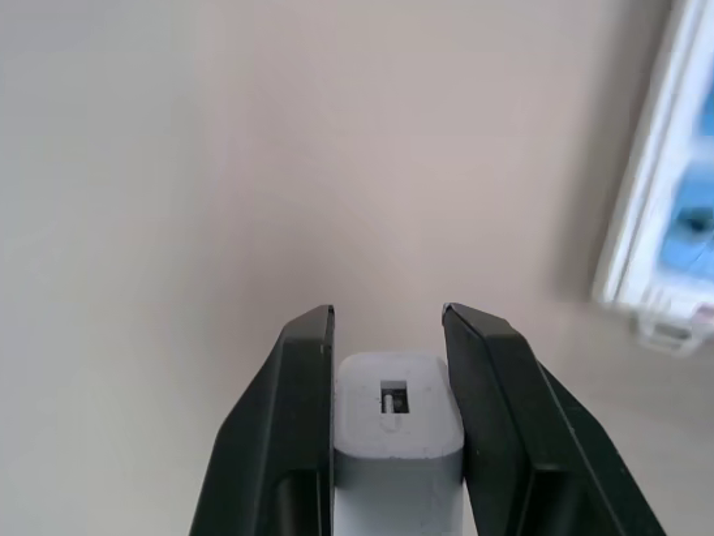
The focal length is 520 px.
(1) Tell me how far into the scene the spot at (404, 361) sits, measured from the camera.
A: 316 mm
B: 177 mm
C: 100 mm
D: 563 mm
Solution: C
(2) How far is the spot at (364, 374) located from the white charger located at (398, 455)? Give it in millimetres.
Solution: 21 mm.
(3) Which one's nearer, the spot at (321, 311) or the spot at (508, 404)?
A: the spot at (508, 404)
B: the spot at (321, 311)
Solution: A
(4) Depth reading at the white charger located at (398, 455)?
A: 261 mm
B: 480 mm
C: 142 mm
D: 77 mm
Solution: D
